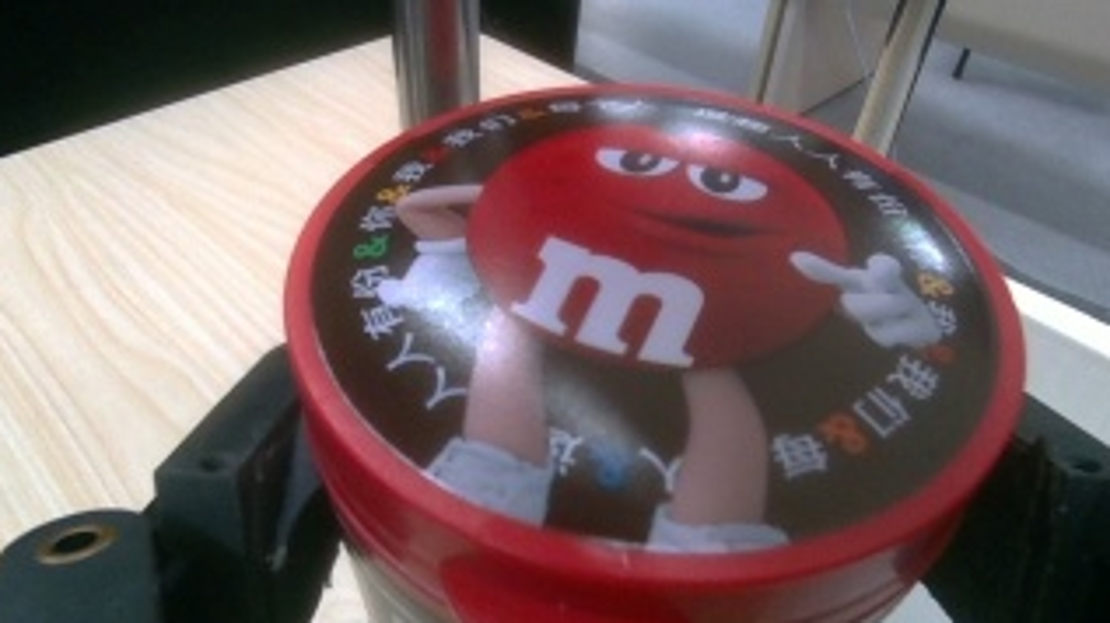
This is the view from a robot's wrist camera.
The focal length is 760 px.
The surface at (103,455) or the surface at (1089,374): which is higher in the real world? It's the surface at (1089,374).
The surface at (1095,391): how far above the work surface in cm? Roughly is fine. Its height is 6cm.
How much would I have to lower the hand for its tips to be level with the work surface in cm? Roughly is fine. The drop is 16cm.
